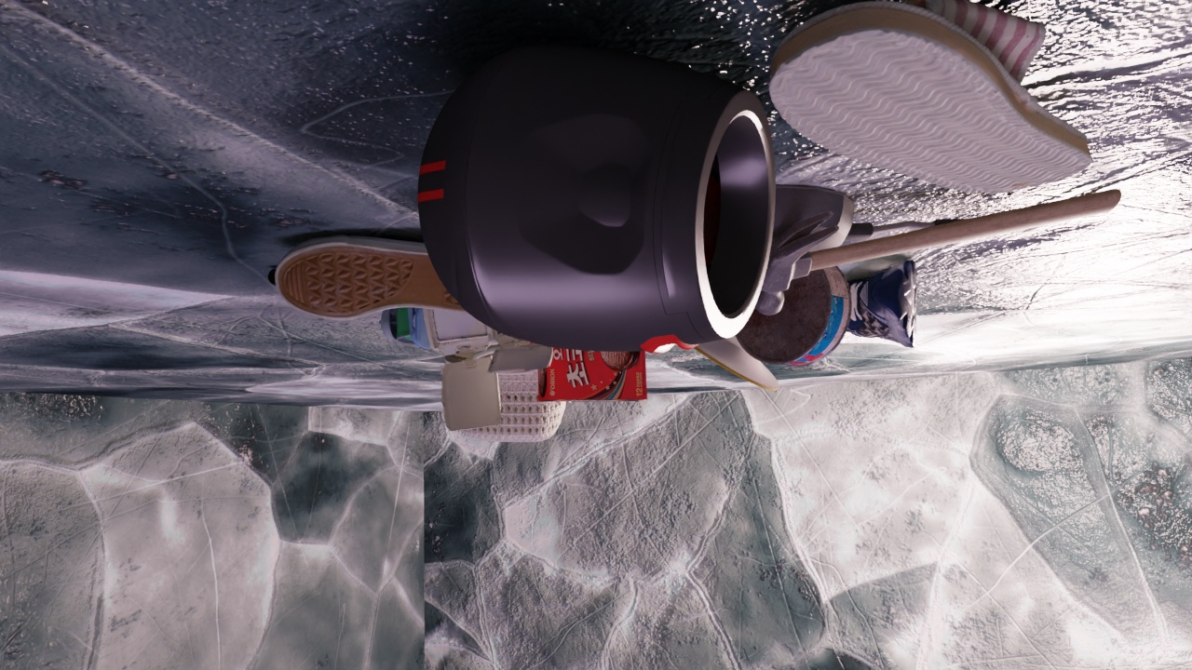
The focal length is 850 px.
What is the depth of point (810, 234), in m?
0.746
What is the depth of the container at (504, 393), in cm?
126.4
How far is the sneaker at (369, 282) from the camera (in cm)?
86.4
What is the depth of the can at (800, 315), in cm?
94.6
